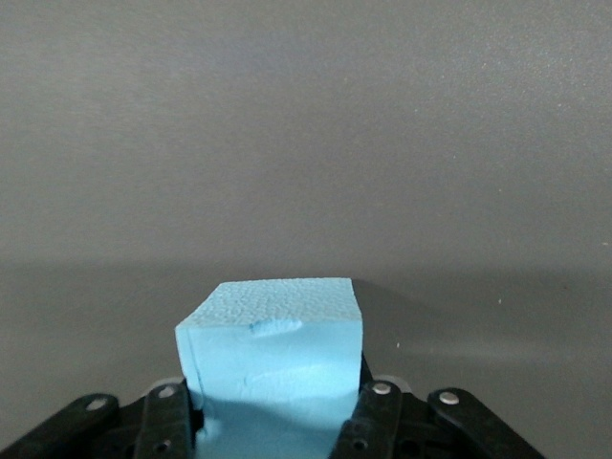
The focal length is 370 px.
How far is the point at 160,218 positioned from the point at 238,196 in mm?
39

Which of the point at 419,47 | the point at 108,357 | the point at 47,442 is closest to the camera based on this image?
the point at 47,442

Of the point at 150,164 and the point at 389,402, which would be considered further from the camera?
the point at 150,164

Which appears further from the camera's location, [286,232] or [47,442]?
[286,232]

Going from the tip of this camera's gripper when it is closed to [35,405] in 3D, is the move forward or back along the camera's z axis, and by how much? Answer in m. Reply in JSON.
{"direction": "forward", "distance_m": 0.026}

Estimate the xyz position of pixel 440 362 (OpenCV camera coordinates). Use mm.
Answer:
(63, 62, 178)

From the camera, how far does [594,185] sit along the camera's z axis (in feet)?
0.542

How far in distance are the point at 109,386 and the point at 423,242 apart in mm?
172

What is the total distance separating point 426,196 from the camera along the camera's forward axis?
16.9cm

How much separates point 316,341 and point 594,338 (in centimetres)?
14.4

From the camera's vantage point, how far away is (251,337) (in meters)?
0.118

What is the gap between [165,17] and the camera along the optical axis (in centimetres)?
16.5

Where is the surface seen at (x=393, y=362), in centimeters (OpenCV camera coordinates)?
(4.1, 6.3, 17.9)

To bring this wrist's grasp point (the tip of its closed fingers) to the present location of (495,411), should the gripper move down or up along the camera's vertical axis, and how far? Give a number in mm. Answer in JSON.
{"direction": "down", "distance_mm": 25}

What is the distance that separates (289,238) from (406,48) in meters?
0.100

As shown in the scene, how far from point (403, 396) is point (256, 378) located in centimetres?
4.7

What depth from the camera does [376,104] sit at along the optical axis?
16.5 cm

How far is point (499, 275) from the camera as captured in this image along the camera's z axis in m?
0.172

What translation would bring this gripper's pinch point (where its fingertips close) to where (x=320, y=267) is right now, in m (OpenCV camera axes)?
(0.016, -0.046, 0.011)

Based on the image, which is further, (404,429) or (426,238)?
(426,238)

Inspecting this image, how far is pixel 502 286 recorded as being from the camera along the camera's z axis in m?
0.172

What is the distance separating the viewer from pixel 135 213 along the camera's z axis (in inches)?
6.93

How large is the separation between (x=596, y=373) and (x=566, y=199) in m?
0.085

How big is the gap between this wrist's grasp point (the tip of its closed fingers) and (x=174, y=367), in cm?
6.0

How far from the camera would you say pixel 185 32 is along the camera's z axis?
0.165 metres

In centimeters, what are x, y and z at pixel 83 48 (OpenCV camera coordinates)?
(-10.3, -8.5, 16.8)

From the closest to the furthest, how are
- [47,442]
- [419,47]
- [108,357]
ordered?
[47,442] < [419,47] < [108,357]
